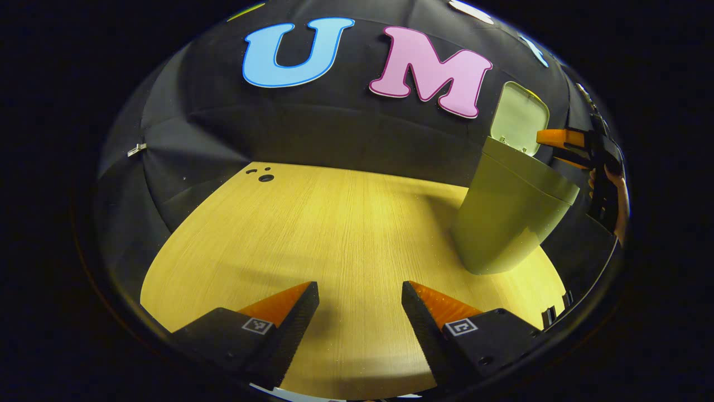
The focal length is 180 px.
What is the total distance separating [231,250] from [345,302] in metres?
0.241

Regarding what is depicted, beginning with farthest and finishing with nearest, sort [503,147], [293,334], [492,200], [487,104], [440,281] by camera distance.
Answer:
[487,104], [440,281], [492,200], [503,147], [293,334]

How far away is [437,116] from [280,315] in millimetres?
592

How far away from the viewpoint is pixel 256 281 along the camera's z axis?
0.791ft

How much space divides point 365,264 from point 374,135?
41.7 centimetres

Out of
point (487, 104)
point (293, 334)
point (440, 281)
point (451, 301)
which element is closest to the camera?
point (293, 334)

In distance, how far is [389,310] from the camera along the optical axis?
234 mm

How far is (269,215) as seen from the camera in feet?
1.275

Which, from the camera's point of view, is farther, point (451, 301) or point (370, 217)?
point (370, 217)

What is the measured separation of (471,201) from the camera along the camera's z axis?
1.097ft

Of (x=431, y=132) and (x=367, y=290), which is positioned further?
(x=431, y=132)

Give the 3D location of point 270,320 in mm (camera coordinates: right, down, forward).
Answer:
(-51, 76, 76)

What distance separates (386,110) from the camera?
43.8 centimetres

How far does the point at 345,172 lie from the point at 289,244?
38.7 centimetres

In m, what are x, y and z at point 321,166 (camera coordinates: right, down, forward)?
(-0.131, -0.162, 0.618)

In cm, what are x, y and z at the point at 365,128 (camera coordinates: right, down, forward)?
(2.5, -26.3, 48.9)

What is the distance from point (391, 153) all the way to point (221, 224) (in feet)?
1.788

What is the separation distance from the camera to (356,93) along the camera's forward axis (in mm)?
402

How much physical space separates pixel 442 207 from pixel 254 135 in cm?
68.3

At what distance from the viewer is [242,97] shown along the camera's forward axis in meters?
0.372

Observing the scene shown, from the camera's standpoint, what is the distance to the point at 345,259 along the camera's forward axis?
12.52 inches

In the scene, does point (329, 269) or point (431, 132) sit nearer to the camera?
point (329, 269)

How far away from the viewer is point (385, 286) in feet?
0.902
